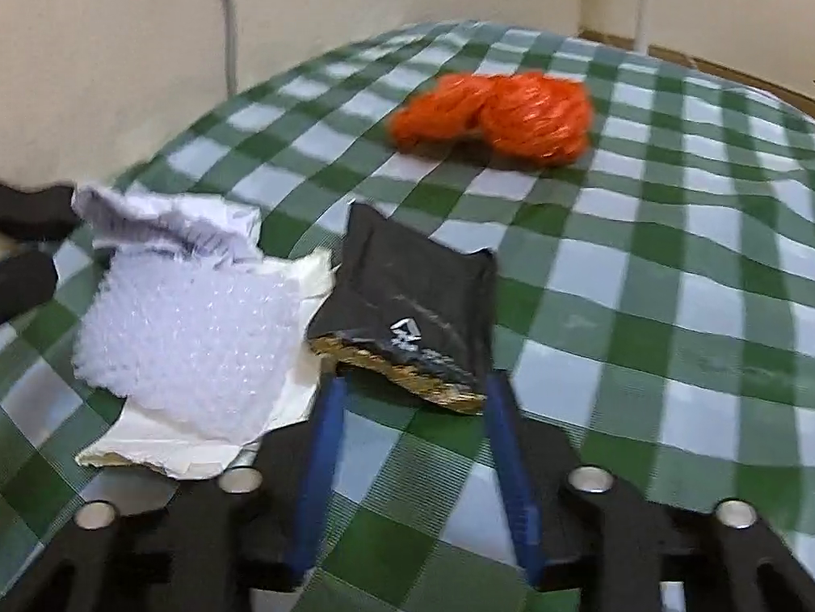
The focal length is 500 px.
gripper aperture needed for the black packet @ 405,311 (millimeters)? 62 mm
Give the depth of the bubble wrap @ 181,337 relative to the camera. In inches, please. 6.2 in
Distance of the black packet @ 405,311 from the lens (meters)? 0.179 m
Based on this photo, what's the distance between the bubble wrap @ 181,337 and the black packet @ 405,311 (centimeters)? 8.1 cm
